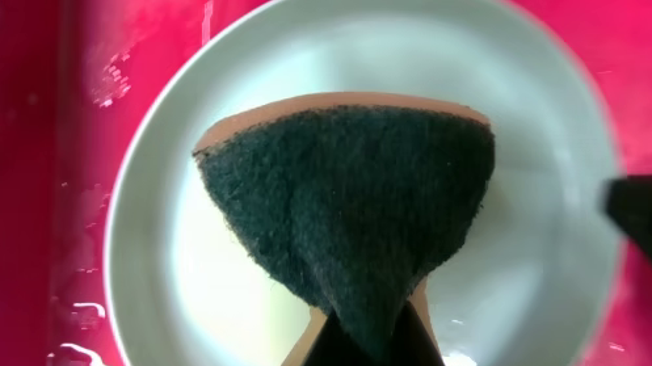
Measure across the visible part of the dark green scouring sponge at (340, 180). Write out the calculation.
Physical size ≈ 4.5 cm
Edges: (255, 123), (450, 255)
Size in the image = √((450 − 255)² + (255 − 123)²) = 235 px
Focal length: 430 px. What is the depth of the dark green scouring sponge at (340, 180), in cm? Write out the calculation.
Distance = focal length × physical size ÷ size in the image = 430 × 4.5 ÷ 235 = 8.2 cm
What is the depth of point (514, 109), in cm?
17.2
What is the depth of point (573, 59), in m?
0.18
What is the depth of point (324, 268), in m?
0.08
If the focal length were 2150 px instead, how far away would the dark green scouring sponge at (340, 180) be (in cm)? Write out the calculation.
Distance = focal length × physical size ÷ size in the image = 2150 × 4.5 ÷ 235 = 41.2 cm
